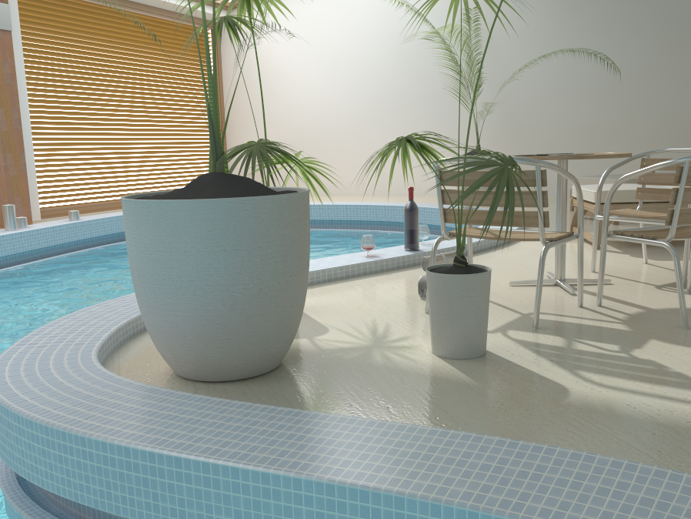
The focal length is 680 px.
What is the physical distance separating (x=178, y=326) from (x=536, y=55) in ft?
28.8

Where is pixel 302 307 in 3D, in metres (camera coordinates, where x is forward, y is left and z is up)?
(2.46, 0.16, -0.17)

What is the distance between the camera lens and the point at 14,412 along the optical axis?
1.96 m

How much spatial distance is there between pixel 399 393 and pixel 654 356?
100 centimetres

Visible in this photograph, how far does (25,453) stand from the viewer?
195 centimetres

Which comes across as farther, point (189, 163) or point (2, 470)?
point (189, 163)

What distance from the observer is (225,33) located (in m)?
12.0

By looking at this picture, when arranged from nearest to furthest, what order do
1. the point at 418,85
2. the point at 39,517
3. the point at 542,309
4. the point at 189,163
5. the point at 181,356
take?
the point at 39,517
the point at 181,356
the point at 542,309
the point at 418,85
the point at 189,163

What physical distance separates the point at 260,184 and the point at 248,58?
396 inches

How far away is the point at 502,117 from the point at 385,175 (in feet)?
6.79

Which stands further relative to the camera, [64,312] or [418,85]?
[418,85]

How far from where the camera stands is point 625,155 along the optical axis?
3445mm

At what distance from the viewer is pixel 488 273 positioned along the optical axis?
251cm

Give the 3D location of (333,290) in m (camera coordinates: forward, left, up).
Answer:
(3.85, 0.07, -0.18)

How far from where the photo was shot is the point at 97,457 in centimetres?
176

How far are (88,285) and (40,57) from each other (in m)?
4.81

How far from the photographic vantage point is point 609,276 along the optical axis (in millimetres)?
3990

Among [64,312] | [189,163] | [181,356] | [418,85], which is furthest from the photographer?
[189,163]

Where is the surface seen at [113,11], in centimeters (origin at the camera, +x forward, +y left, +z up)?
(1009, 340, 363)

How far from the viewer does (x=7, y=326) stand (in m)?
4.33

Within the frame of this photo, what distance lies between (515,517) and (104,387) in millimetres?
1352

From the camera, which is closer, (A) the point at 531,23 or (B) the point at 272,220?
(B) the point at 272,220

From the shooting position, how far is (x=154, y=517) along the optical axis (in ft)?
5.57
